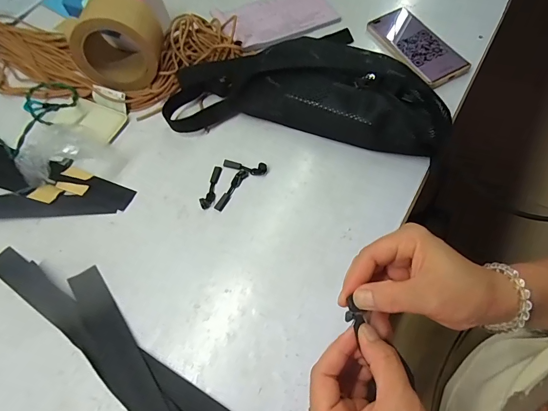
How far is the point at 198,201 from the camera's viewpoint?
42.5 centimetres

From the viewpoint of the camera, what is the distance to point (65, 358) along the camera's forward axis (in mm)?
366

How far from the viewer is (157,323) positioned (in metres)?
0.372

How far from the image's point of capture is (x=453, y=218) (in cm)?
51.0

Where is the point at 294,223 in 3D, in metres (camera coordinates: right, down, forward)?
(0.026, 0.021, 0.407)

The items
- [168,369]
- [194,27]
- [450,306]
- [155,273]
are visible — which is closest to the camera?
[450,306]

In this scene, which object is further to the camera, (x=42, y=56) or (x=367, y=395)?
(x=42, y=56)

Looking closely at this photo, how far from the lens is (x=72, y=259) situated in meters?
0.413

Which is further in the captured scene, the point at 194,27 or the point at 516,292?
the point at 194,27

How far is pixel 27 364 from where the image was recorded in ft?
1.208

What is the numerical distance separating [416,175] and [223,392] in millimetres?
323

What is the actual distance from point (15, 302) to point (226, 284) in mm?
233

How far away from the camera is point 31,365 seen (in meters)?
0.367

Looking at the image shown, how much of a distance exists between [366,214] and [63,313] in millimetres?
352

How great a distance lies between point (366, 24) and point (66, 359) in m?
0.607

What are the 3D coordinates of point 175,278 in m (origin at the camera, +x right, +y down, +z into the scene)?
(-0.109, 0.081, 0.391)

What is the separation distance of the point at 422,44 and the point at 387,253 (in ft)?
1.303

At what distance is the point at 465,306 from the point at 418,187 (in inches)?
7.98

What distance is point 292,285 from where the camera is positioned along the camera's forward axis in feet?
1.214

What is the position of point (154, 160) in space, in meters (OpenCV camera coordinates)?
(-0.157, -0.059, 0.471)

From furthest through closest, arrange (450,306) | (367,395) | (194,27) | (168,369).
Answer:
(194,27) > (168,369) > (367,395) > (450,306)

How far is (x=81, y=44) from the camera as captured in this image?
462 mm

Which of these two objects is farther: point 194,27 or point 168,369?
point 194,27
